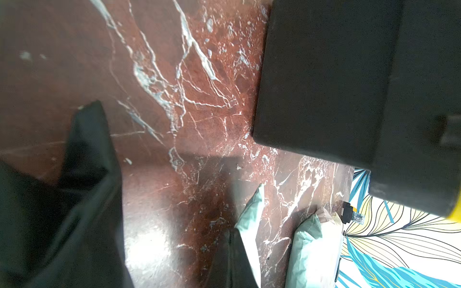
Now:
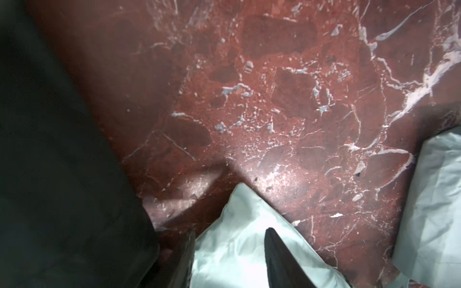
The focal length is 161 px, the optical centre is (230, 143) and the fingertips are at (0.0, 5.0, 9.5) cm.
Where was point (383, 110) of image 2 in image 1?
[280, 218]
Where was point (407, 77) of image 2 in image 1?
[289, 200]
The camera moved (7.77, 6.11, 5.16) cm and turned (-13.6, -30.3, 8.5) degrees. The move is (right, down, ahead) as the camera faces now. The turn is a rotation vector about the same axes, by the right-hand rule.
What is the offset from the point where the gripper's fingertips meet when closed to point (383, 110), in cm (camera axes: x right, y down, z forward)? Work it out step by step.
Same point in image 1: (280, 218)
Lens distortion: small, but non-square pixels can throw off triangulation
Depth by eye ≈ 14.2 cm
Right of the camera ≈ 13.6 cm
Down from the camera ≈ -2.7 cm
From the fingertips = (right, down, depth) − fingertips = (13.6, -2.7, 14.2) − (0.0, 5.0, 9.5) = (13.6, -7.7, 4.7) cm
Between the fingers? no
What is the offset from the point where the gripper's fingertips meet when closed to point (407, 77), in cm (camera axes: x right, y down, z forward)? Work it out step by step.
Same point in image 1: (289, 200)
Lens distortion: small, but non-square pixels can throw off triangulation
Depth by eye ≈ 14.0 cm
Right of the camera ≈ 15.4 cm
Down from the camera ≈ -5.4 cm
From the fingertips = (right, down, depth) − fingertips = (15.4, -5.4, 14.0) − (0.0, 5.0, 9.5) = (15.4, -10.4, 4.5) cm
Between the fingers? no
